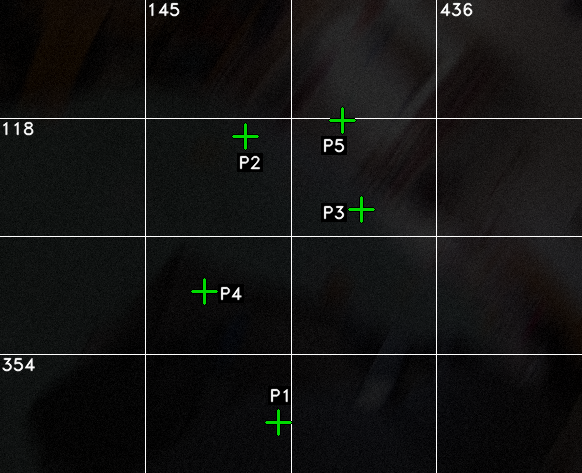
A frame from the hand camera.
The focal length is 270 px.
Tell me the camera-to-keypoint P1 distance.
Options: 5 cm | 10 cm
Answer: 5 cm
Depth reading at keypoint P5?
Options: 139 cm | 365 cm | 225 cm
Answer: 225 cm
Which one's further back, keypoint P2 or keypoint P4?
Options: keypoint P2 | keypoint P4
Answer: keypoint P2
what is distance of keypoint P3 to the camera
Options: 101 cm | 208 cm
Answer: 101 cm
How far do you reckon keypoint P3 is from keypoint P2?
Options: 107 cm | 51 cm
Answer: 51 cm
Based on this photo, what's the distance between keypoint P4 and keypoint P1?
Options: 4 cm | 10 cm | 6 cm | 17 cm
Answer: 17 cm
